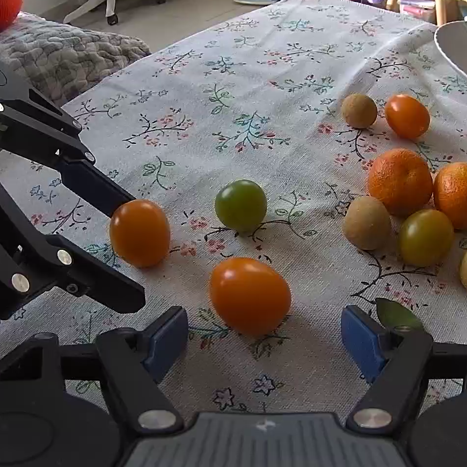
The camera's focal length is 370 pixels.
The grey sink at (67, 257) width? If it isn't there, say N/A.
N/A
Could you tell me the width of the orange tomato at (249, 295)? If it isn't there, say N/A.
37 millimeters
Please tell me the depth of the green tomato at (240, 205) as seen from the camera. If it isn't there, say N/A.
187 millimeters
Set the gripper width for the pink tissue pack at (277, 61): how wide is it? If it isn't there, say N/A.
N/A
